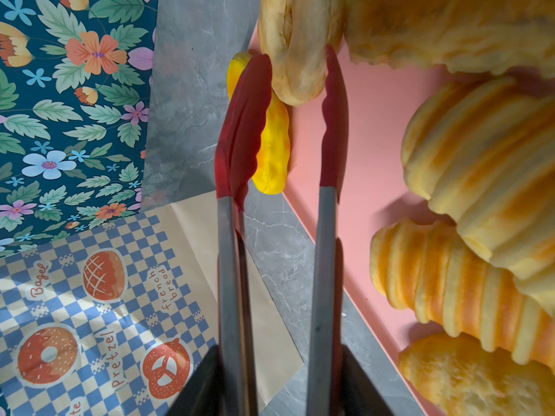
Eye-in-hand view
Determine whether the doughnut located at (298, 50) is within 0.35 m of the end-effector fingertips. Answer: Yes.
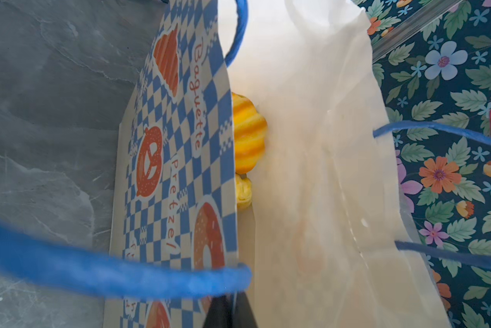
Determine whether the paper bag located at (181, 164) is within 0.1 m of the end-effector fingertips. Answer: Yes.
